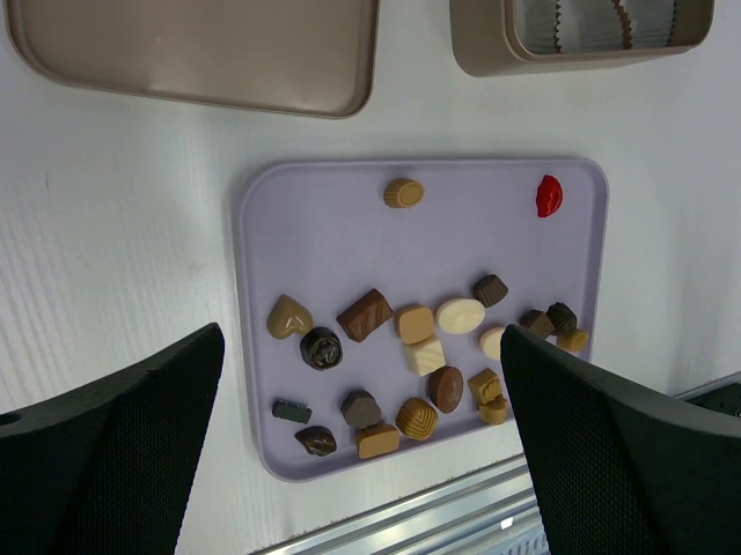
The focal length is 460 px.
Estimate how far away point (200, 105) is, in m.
0.253
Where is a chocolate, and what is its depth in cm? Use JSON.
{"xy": [320, 343], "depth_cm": 29.9}
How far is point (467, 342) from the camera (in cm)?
36.7
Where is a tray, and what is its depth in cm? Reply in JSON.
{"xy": [296, 57], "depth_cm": 26.7}
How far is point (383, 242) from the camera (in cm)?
31.7
